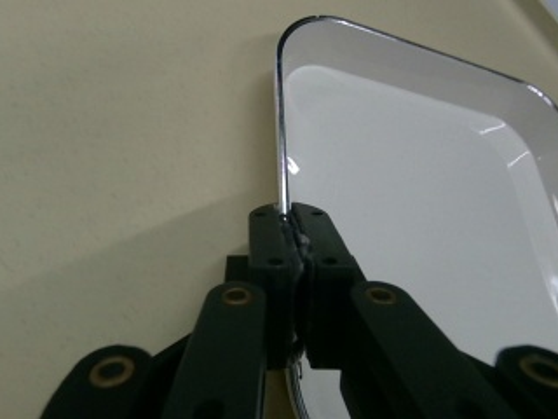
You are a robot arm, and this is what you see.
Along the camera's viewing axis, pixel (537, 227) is 18.9 cm out.
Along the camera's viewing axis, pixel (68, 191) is 10.4 cm out.
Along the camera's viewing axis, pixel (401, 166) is 16.7 cm out.
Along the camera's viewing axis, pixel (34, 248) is 9.5 cm out.
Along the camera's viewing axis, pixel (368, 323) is 6.3 cm out.
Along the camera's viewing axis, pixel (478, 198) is 18.0 cm out.
